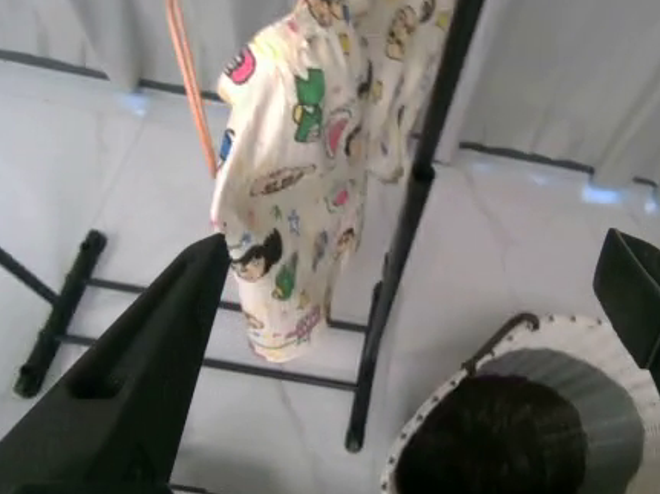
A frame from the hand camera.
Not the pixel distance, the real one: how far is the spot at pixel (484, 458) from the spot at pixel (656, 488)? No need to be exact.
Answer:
Going straight from the spot at pixel (484, 458) to the spot at pixel (656, 488) covers 40 cm.
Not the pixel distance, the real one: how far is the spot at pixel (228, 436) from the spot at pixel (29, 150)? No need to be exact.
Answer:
Going straight from the spot at pixel (228, 436) to the spot at pixel (29, 150) covers 95 cm.
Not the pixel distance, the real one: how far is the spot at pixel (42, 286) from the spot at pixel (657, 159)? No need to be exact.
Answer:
Going straight from the spot at pixel (42, 286) to the spot at pixel (657, 159) covers 158 cm.
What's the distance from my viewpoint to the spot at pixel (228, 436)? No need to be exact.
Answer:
Seen from the camera, the spot at pixel (228, 436) lies at a depth of 109 cm.
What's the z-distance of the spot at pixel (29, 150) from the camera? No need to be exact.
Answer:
The distance from the camera to the spot at pixel (29, 150) is 141 cm.
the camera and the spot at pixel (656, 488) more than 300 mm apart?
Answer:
yes
